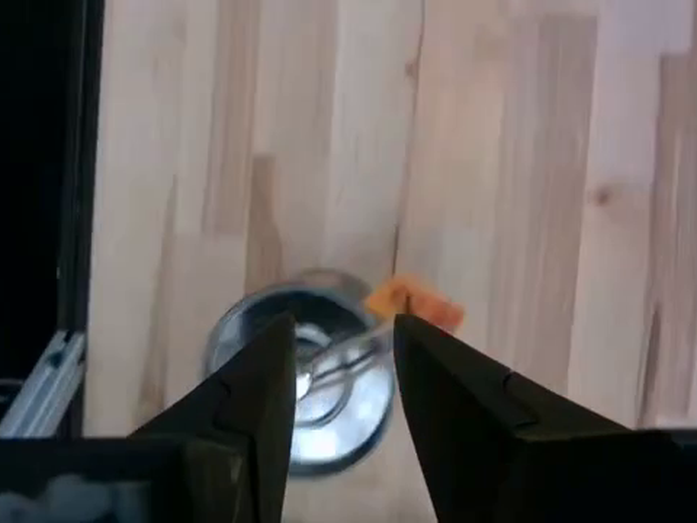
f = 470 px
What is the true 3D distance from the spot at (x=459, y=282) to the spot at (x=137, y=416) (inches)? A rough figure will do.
8 in
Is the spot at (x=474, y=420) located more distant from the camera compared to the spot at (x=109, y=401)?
No
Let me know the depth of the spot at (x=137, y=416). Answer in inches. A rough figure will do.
10 in
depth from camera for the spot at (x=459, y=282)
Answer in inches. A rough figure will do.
10 in
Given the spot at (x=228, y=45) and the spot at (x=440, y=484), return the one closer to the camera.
The spot at (x=440, y=484)
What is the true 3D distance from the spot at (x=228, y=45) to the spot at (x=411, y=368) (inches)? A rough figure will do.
9 in
